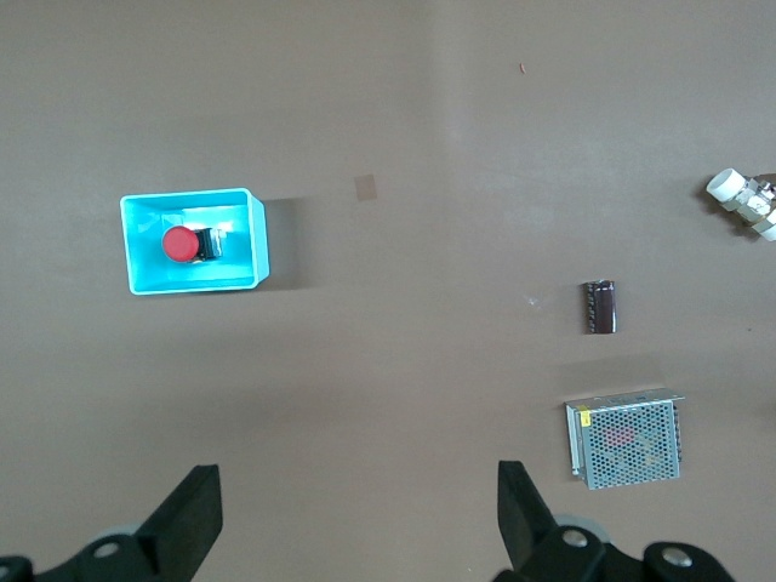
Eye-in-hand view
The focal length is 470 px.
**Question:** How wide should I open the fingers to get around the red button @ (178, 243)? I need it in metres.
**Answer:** 0.037 metres or so.

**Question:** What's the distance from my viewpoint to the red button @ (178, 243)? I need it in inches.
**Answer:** The depth is 19.8 inches.

